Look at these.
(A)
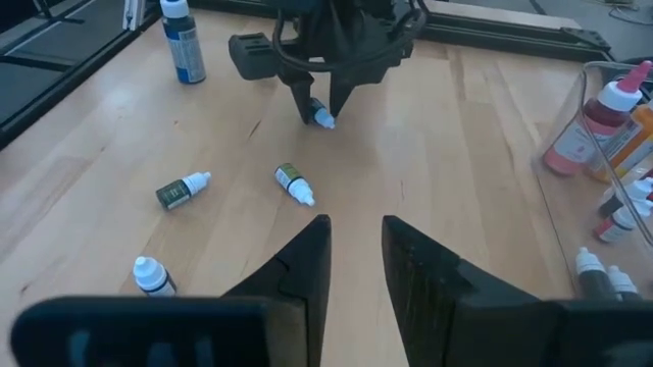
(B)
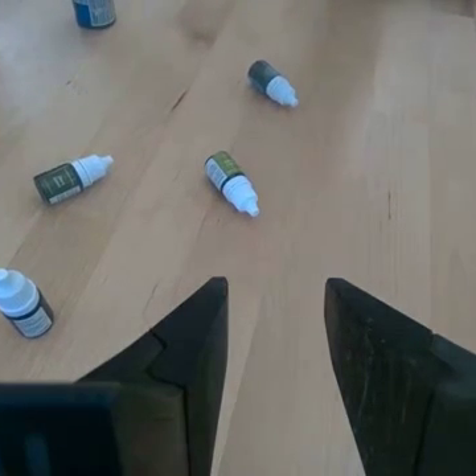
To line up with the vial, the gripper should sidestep left.
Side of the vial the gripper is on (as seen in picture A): right
